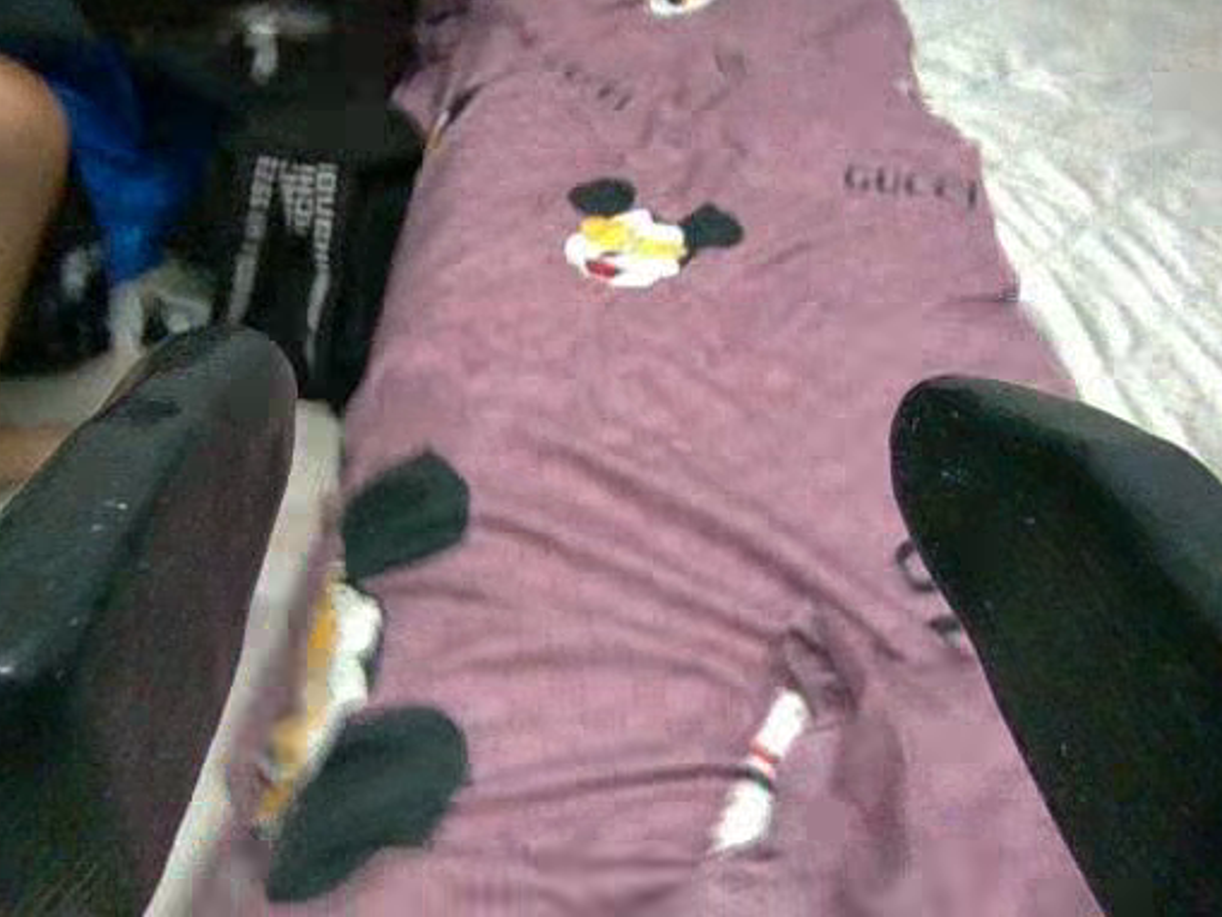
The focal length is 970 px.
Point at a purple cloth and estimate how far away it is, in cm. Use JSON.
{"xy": [685, 546], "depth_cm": 49.5}
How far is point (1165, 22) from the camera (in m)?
1.076
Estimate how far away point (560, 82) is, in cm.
89.5
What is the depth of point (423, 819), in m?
0.390
